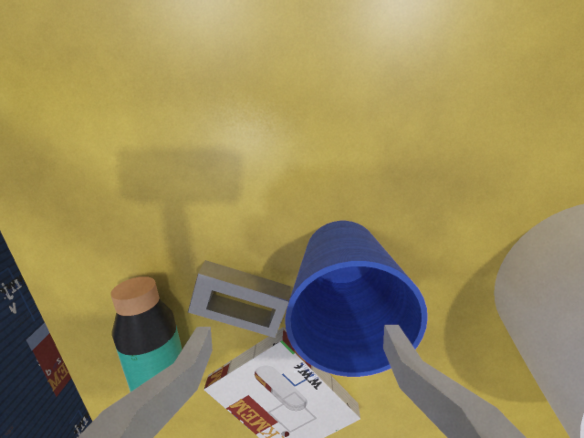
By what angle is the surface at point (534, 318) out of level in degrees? Approximately 84°
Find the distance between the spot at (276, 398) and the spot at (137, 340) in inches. Approximately 5 in
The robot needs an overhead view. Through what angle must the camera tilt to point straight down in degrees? Approximately 22°
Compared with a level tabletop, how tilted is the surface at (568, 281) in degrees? Approximately 84°
